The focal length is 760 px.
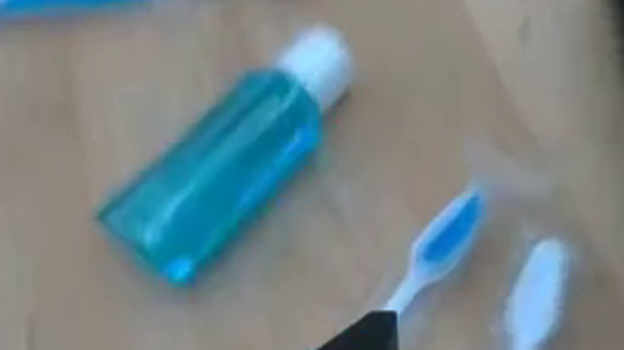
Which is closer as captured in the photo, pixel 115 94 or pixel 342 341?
pixel 342 341

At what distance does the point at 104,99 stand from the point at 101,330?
86mm

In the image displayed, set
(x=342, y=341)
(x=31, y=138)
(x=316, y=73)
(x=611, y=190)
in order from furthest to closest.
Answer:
(x=31, y=138) → (x=316, y=73) → (x=611, y=190) → (x=342, y=341)

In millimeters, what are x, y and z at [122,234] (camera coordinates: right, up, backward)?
(-51, -17, -221)

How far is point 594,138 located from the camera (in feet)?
0.761

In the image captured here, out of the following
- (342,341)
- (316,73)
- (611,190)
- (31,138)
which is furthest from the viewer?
(31,138)

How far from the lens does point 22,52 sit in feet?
0.965

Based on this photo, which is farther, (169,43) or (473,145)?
(169,43)

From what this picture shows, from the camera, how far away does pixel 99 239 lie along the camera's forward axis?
244 mm

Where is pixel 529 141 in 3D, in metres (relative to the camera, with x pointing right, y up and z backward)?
(0.070, 0.011, -0.236)

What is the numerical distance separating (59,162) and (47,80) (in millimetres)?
37

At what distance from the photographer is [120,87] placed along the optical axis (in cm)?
27.7

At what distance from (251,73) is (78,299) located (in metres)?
0.085

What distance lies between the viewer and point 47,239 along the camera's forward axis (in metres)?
0.247

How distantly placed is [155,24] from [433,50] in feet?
0.337

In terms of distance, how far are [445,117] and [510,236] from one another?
4.9cm

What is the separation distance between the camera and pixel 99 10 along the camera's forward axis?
0.300 m

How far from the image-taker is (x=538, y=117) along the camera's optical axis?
24.0 centimetres

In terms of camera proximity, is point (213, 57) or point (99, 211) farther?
point (213, 57)

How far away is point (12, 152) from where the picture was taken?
10.57 inches

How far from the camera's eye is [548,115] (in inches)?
9.46

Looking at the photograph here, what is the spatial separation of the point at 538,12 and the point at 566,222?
0.289ft

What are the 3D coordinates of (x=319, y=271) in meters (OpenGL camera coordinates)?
(0.003, -0.029, -0.224)
